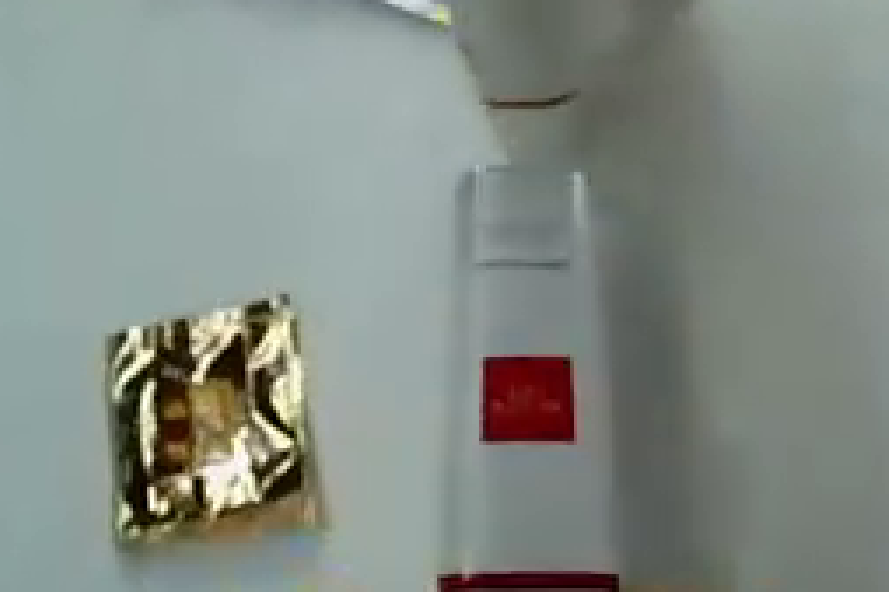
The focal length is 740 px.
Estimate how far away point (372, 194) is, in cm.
20.4
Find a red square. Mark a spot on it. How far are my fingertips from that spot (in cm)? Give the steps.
Where the fingertips would meet: at (481, 576), depth ~ 12.4 cm
Red square: at (530, 390), depth ~ 12.2 cm
Forward = object depth - fingertip depth = 12.2 - 12.4 = -0.2 cm
Right of the fingertips ~ 0.8 cm
Down from the fingertips ~ -3.4 cm
Distance = sqrt(forward**2 + right**2 + down**2) = sqrt((-0.2)**2 + 0.8**2 + (-3.4)**2) = 3.5 cm
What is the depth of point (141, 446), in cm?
18.7
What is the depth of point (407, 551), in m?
0.17
